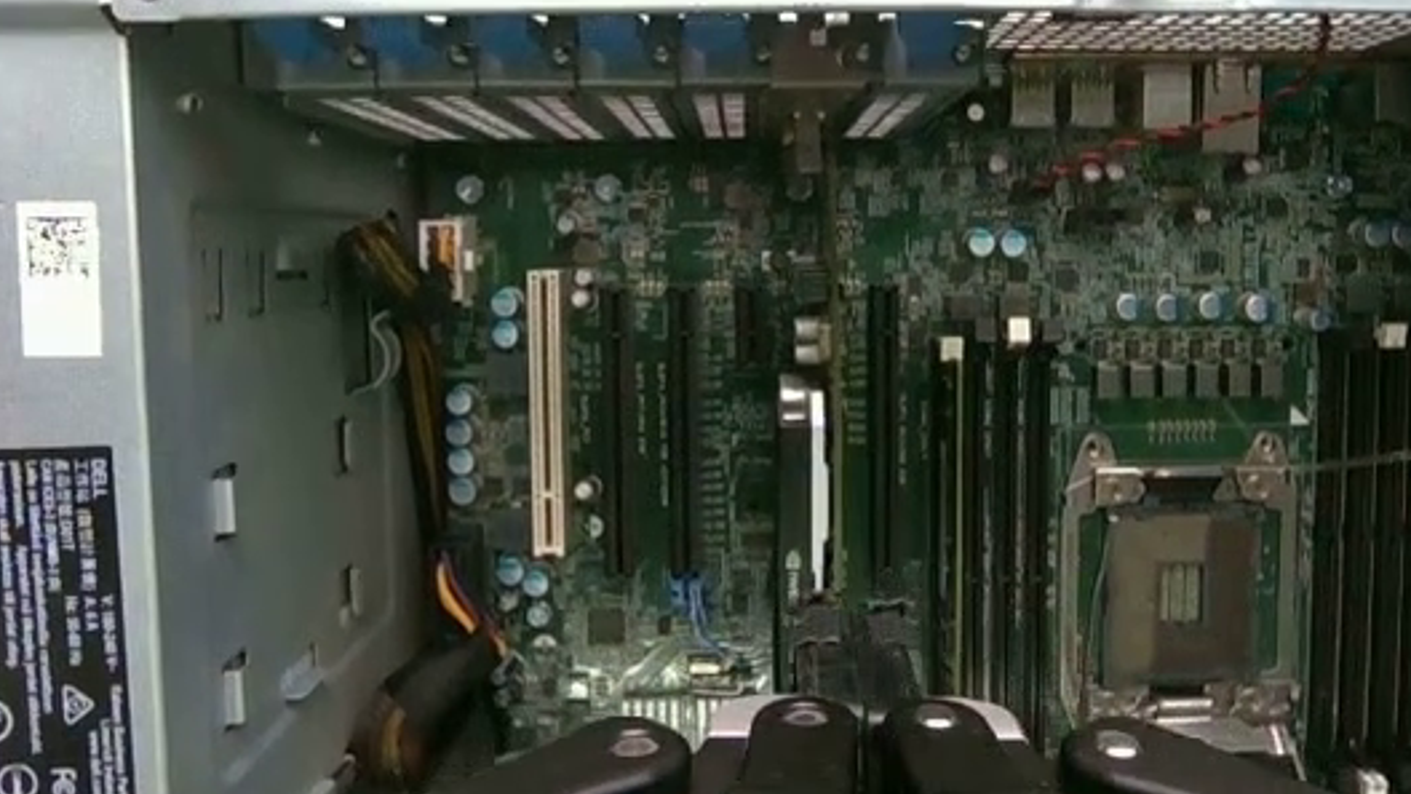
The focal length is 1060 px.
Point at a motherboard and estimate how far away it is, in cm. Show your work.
Pixel: (944, 405)
Edges: (448, 407), (1332, 404)
Size in pixels = √((1332 - 448)² + (407 - 404)²) = 884 px
Physical size ≈ 27.6 cm
Distance from the camera = focal length × physical size / size in pixels = 1060 × 27.6 / 884 = 33.1 cm
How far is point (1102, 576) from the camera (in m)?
0.333
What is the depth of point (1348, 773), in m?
0.331
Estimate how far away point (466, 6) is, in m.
0.171
